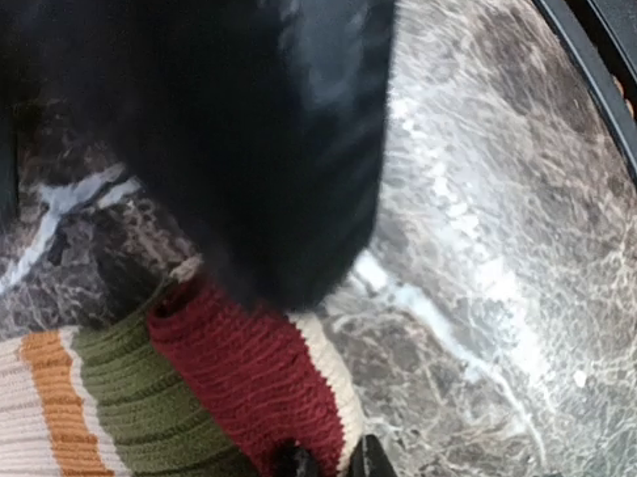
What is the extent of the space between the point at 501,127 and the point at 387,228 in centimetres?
3.8

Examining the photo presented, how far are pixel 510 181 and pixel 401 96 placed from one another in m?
0.034

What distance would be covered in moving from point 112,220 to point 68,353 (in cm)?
3.3

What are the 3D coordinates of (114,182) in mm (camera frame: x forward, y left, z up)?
(99, 49, 13)

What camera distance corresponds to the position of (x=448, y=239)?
0.102m

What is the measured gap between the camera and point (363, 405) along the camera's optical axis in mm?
101

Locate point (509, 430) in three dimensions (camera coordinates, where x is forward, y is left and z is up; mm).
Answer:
(103, -49, -50)

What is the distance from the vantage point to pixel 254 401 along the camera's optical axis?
0.276 feet

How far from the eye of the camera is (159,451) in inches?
3.63

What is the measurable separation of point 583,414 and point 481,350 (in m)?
0.040

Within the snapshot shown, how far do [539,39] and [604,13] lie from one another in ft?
0.094

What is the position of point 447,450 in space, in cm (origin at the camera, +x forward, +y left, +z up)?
(10.2, -3.2, -5.4)

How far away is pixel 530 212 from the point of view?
0.102m

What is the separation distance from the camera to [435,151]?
101 millimetres

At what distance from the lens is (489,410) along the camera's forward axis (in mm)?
102

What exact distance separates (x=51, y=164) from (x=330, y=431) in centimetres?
9.0

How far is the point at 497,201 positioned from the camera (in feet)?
0.335

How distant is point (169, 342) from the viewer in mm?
84
